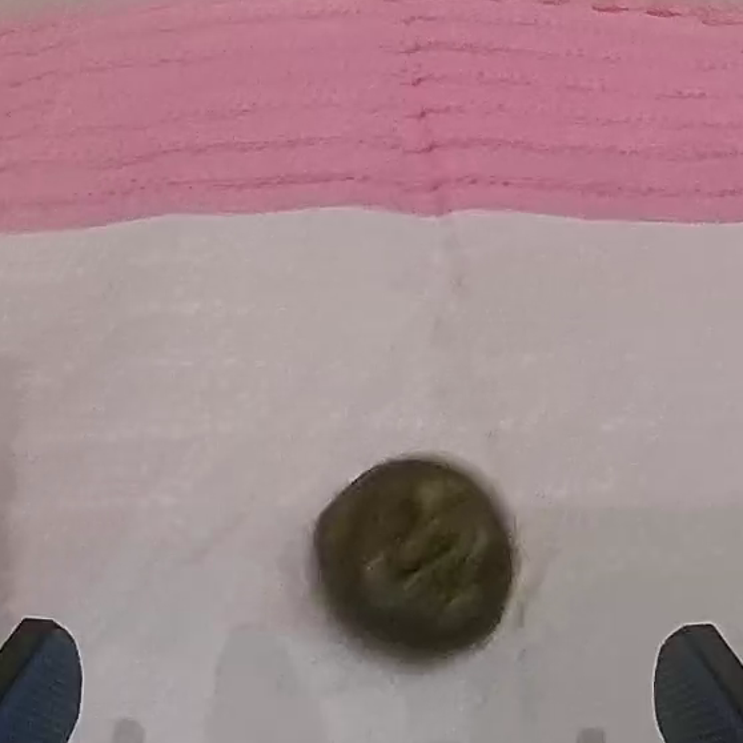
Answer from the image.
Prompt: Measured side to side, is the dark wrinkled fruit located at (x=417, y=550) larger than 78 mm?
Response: No

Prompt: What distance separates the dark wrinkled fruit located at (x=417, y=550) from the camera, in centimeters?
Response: Seen from the camera, the dark wrinkled fruit located at (x=417, y=550) lies at a depth of 16.0 cm.

